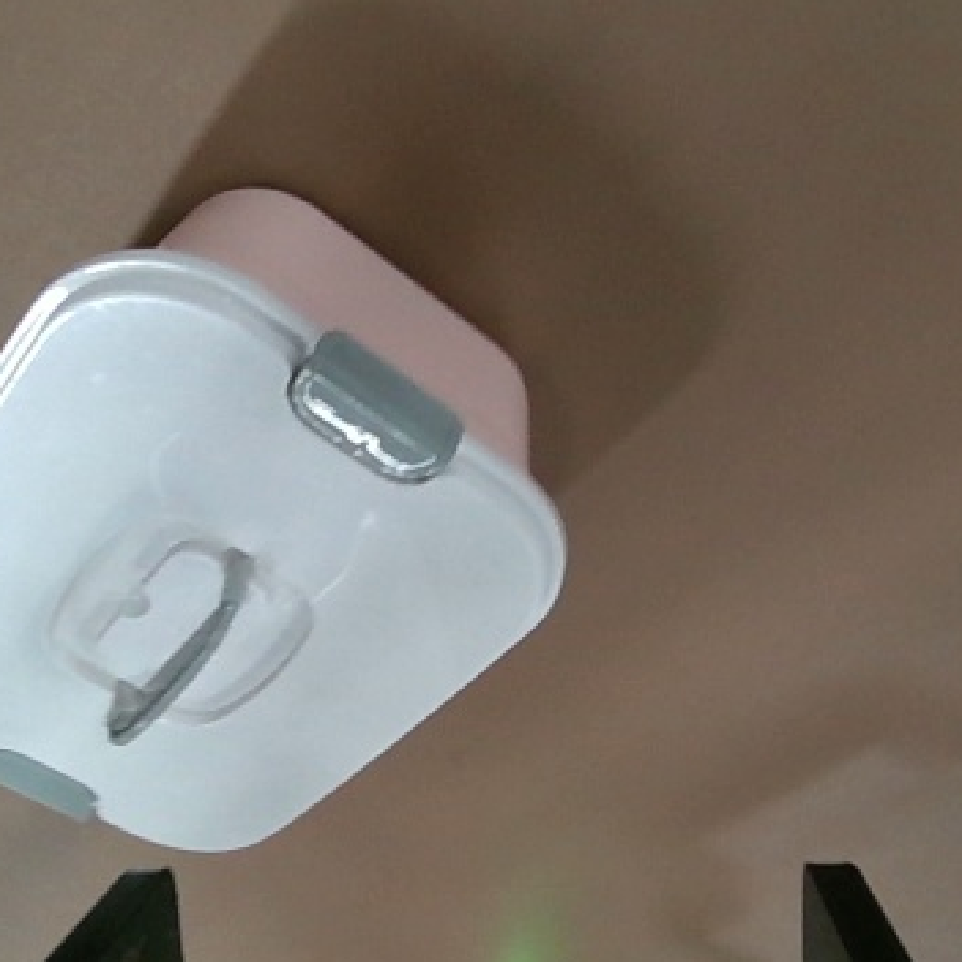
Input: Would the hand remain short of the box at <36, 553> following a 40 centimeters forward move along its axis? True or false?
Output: false
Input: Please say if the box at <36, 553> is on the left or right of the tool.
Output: Easy: left.
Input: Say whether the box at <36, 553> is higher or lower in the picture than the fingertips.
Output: The box at <36, 553> is higher in the picture.
